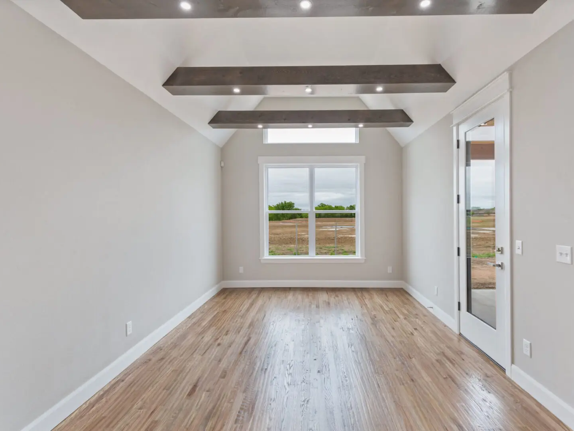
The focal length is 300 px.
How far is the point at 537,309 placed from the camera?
209 cm

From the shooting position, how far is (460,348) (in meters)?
2.94

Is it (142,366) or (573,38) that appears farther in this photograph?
(142,366)

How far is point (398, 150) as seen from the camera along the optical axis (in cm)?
534

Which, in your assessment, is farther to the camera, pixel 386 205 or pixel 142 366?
pixel 386 205

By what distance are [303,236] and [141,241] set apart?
3139 mm

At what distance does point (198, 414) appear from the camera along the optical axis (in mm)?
2075

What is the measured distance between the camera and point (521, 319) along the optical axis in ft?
7.40

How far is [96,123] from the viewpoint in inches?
95.1

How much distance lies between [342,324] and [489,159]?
7.90 ft

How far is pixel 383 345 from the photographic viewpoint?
3.05 metres

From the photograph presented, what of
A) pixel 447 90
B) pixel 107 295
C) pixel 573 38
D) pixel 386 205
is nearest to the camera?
pixel 573 38

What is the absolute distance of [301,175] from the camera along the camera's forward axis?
5555mm

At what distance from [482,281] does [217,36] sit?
11.6ft

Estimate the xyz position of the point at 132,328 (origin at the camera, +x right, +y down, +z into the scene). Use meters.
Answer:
(-1.44, 1.05, 2.87)

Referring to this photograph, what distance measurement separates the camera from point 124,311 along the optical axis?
2762 millimetres

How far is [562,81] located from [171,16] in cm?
256

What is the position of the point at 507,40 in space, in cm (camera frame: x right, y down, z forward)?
(166, -132, 219)

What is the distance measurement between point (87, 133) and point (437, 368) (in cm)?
343

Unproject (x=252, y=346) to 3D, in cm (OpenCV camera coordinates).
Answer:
(-35, 135, 311)

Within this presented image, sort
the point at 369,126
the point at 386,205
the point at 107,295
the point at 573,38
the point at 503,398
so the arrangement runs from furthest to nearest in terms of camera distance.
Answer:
1. the point at 386,205
2. the point at 369,126
3. the point at 107,295
4. the point at 503,398
5. the point at 573,38

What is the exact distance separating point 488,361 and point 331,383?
4.91 feet

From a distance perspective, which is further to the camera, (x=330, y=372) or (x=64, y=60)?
(x=330, y=372)
